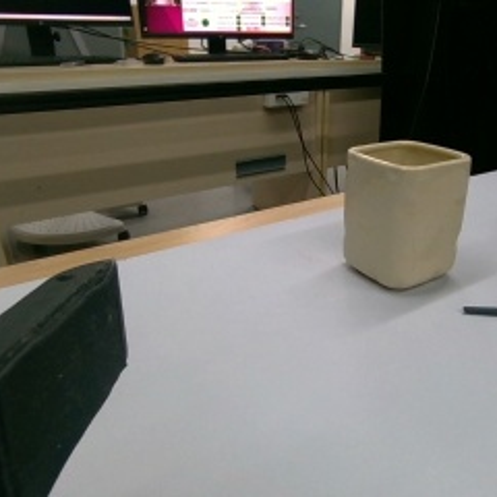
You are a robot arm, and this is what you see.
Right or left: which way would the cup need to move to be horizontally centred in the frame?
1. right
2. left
2. left
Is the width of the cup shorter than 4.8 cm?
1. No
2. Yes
1. No
